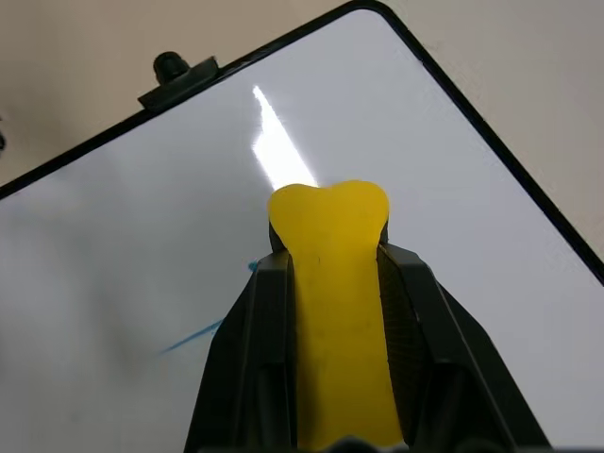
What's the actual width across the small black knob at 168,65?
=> 1.2 cm.
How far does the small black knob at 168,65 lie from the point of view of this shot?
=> 14.0 cm.
